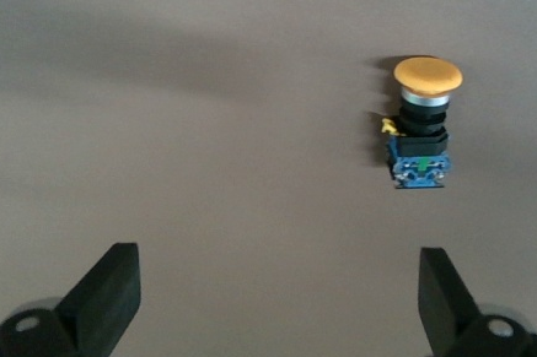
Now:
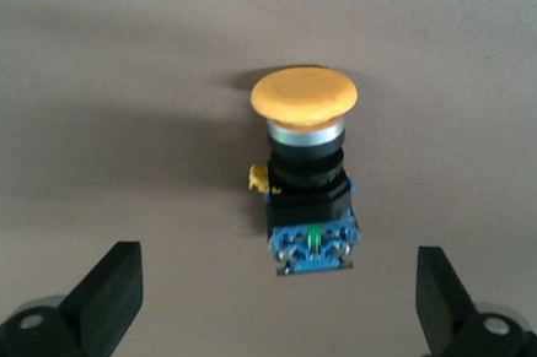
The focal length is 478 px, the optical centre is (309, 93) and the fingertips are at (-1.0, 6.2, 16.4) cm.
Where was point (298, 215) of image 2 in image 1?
[414, 151]
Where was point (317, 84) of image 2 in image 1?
[438, 69]
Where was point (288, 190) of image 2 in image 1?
[410, 134]
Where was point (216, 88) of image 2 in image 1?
[367, 67]
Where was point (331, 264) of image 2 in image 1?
[430, 184]
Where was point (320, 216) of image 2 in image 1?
[428, 152]
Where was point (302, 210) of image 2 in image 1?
[418, 147]
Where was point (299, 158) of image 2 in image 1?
[420, 113]
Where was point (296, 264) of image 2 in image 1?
[408, 182]
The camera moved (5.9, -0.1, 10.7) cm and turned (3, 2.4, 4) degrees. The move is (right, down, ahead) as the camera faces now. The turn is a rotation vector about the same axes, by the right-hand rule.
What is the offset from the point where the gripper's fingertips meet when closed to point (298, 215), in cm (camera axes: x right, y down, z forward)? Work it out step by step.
In image 1: (414, 151)
Lens distortion: small
Corrected for the turn = (414, 151) rotated by (-3, -2.4, -4) degrees = (399, 169)
Shift in x = 399 - 298 = 101 px
Pixels from centre = 399 - 309 = 90 px
Depth = (focal length * move right - pixels from centre * move ahead) / shift = (478 * 5.9 - 90 * 10.7) / 101 = (2820.2 - 963) / 101 = 1857.2 / 101 = 18.4 cm
Right of the camera = (x - centre x) * depth / focal length = (298 - 309) * 18.4 / 478 = -0.4 cm
Down from the camera = (y - centre y) * depth / focal length = (215 - 93) * 18.4 / 478 = 4.7 cm
From the fingertips = (right, down, depth) - fingertips = (-0.4, 4.7, 18.4) - (-1.0, 6.2, 16.4) = (0.6, -1.5, 2.0) cm
Between the fingers? no
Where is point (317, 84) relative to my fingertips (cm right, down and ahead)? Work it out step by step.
In image 1: (438, 69)
Lens distortion: small
Corrected for the turn = (438, 69) rotated by (-3, -2.4, -4) degrees = (415, 86)
Shift in x = 415 - 317 = 98 px
Pixels from centre = 415 - 309 = 106 px
Depth = (focal length * move right - pixels from centre * move ahead) / shift = (478 * 5.9 - 106 * 10.7) / 98 = (2820.2 - 1134.2) / 98 = 1686 / 98 = 17.2 cm
Right of the camera = (x - centre x) * depth / focal length = (317 - 309) * 17.2 / 478 = 0.3 cm
Down from the camera = (y - centre y) * depth / focal length = (84 - 93) * 17.2 / 478 = -0.3 cm
From the fingertips = (right, down, depth) - fingertips = (0.3, -0.3, 17.2) - (-1.0, 6.2, 16.4) = (1.3, -6.5, 0.8) cm
Between the fingers? no
